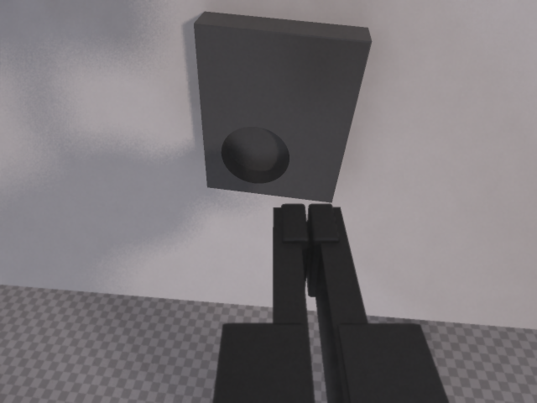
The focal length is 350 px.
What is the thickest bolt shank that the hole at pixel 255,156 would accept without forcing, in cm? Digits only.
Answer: 3.4
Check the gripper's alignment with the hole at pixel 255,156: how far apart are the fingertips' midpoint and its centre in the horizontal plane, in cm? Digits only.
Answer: 3.0
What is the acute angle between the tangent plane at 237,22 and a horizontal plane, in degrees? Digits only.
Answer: 90
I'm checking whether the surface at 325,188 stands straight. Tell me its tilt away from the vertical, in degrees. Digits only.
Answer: 90
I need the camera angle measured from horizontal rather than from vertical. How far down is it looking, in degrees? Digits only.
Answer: 47
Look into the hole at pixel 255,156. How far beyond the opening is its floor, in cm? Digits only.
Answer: 1.1
